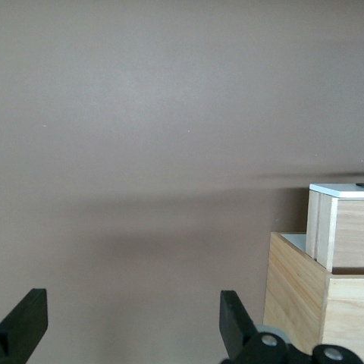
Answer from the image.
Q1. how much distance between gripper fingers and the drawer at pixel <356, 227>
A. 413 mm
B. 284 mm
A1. A

